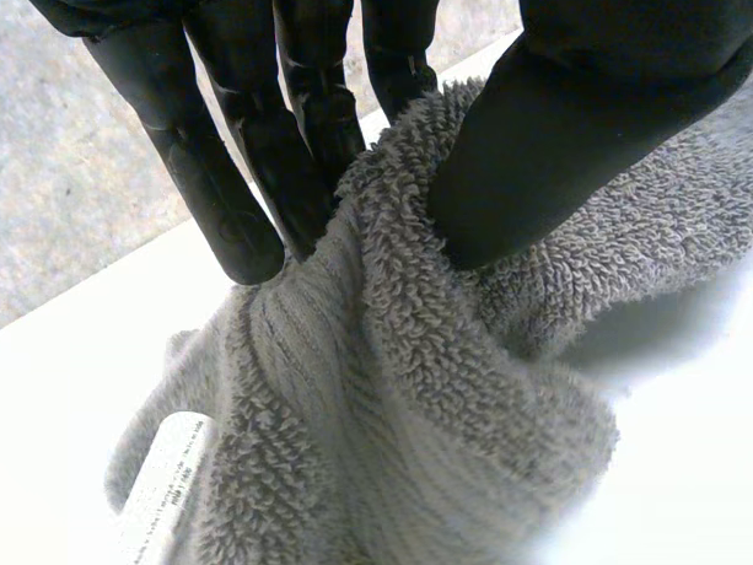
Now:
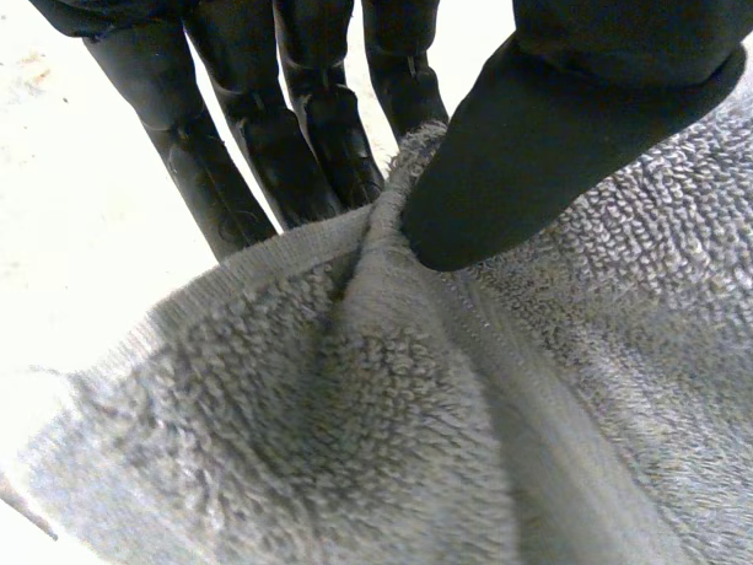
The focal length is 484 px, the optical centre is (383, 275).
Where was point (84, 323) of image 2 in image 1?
out of view
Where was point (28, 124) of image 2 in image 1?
out of view
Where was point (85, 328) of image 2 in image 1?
out of view
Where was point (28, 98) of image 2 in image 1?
out of view
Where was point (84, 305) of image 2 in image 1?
out of view
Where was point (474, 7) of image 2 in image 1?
out of view
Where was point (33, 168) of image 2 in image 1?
out of view
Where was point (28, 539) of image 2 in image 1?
out of view
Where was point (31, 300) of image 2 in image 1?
out of view
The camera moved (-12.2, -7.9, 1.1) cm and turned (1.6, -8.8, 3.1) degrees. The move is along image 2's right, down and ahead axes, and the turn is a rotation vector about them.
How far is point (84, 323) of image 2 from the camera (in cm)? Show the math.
In image 1: out of view, so can't triangulate
Estimated depth ≈ 54.1 cm
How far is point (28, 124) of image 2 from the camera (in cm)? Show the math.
In image 1: out of view, so can't triangulate
Estimated depth ≈ 48.7 cm
